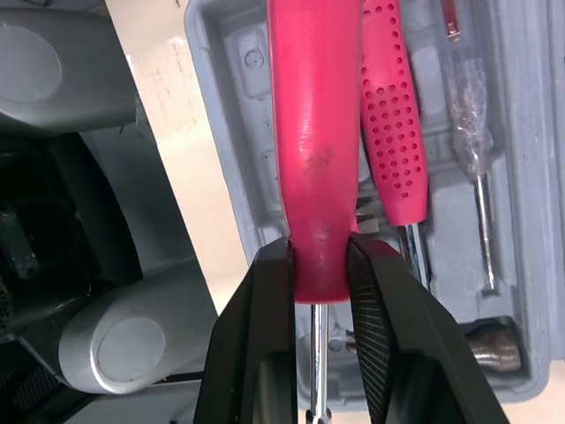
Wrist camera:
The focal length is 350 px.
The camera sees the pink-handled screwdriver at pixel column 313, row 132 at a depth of 82 mm.
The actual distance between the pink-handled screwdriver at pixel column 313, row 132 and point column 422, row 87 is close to 77 mm.
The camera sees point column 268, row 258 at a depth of 79 mm.
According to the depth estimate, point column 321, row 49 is 78 mm from the camera.
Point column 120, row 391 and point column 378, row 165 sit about 277 mm from each other.
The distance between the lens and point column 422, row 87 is 136 mm.
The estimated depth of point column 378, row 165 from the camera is 139 mm.
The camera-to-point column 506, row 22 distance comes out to 121 mm.
